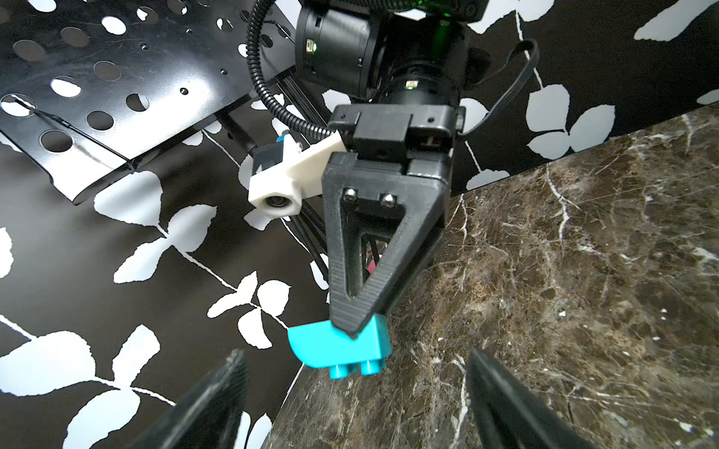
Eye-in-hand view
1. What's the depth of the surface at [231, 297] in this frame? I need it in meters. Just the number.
0.535
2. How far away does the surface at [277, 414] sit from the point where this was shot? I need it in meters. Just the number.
0.507
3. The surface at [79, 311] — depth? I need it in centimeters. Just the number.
39.3
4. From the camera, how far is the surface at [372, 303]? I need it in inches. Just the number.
4.6
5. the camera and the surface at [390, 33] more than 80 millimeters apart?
Yes
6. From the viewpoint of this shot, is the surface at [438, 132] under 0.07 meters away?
No
